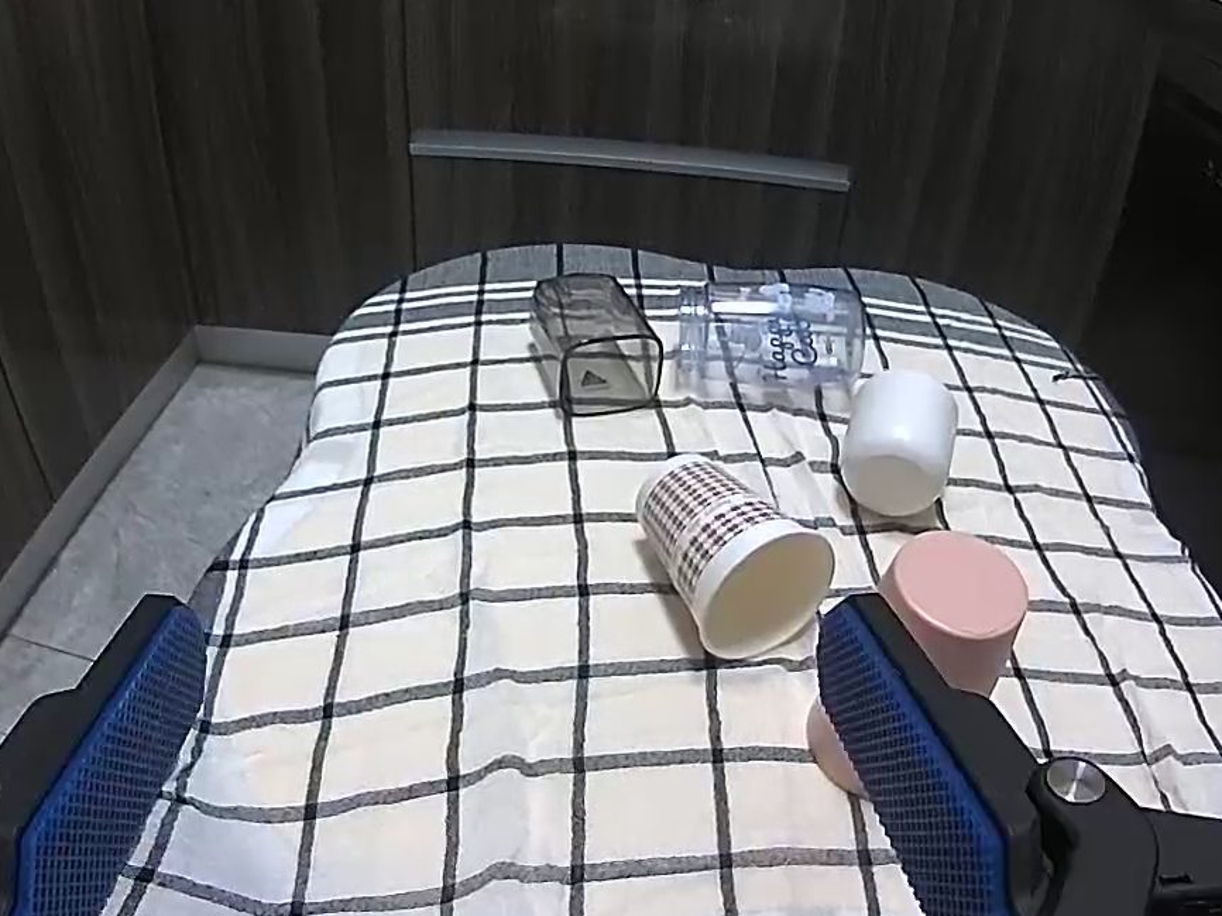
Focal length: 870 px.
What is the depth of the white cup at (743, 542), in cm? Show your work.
Actual size ~ 6.0 cm
Opposite edges: (671, 580), (788, 519)
Apparent size = sqrt((788 - 671)**2 + (580 - 519)**2) = 132 px
Distance from the camera = focal length * actual size / apparent size = 870 * 6.0 / 132 = 39.5 cm
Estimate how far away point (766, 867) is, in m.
0.295
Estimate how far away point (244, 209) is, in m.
1.229
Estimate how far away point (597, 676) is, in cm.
38.0
